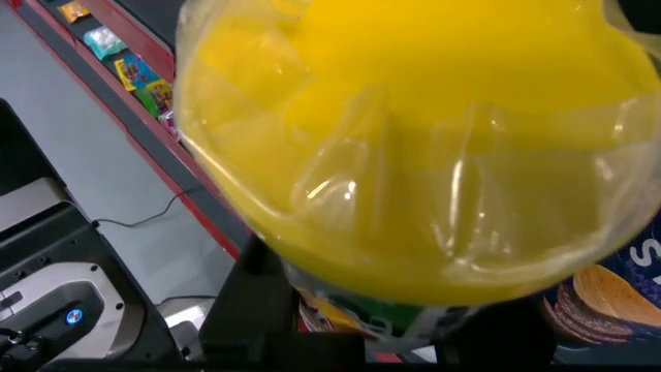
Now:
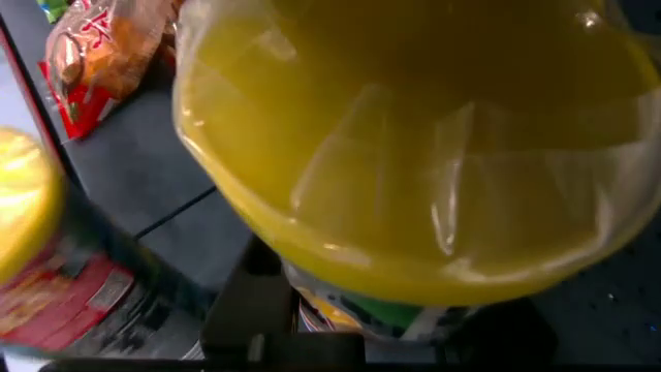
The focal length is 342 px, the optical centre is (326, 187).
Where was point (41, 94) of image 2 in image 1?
out of view
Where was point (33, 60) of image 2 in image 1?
out of view
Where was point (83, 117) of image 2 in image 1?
out of view
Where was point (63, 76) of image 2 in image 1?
out of view
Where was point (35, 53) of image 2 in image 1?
out of view
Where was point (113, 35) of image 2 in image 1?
out of view
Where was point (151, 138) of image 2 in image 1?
out of view
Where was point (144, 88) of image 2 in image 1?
out of view
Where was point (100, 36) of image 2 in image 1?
out of view
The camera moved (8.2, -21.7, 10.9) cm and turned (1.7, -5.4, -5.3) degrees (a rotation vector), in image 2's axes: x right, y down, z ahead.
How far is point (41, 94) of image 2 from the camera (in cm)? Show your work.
In image 1: out of view, so can't triangulate
Depth ≈ 43.5 cm
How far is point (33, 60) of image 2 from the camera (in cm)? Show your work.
In image 1: out of view, so can't triangulate
Depth ≈ 47.5 cm
